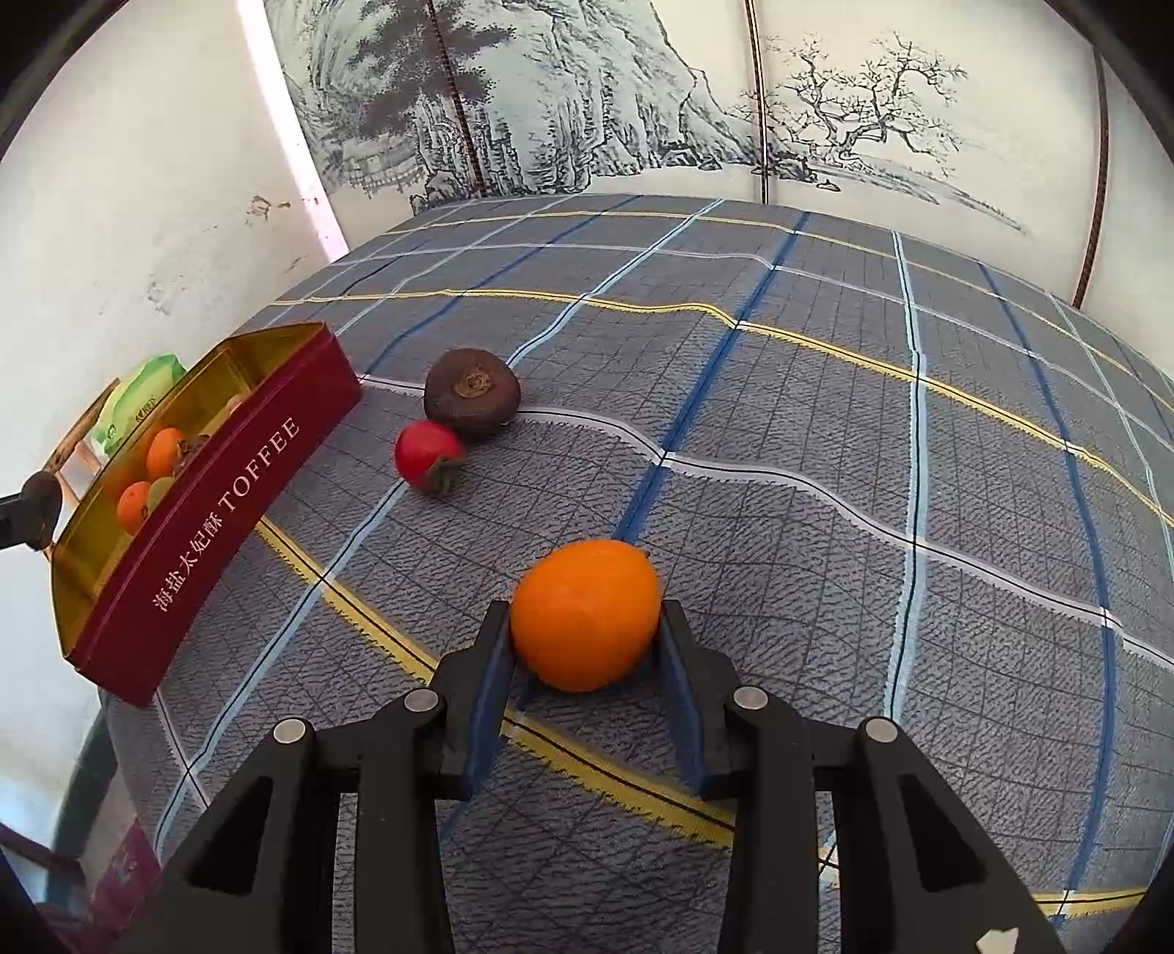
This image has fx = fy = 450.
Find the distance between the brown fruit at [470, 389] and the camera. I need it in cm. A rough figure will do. 18 centimeters.
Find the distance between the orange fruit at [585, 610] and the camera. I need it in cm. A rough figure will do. 10 centimeters.
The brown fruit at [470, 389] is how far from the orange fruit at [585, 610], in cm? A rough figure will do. It comes to 12 centimeters.
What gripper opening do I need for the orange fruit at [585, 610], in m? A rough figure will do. Just about 0.04 meters.
